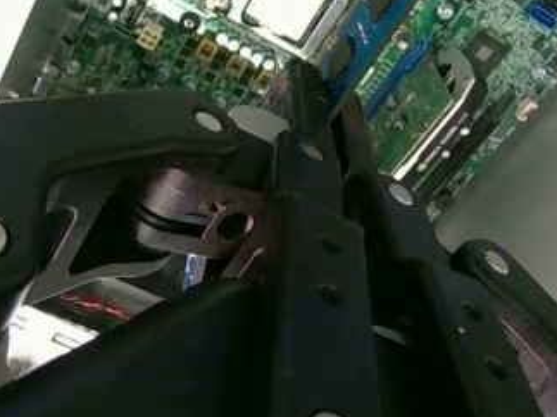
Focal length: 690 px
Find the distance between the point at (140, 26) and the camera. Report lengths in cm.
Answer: 35.8 centimetres
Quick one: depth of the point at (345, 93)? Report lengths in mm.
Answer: 154 millimetres
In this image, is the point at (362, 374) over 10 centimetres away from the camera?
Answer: No
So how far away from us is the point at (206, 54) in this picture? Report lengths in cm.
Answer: 36.4 centimetres
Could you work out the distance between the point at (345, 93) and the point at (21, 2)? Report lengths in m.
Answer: 0.117 metres
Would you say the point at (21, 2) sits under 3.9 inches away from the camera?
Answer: No
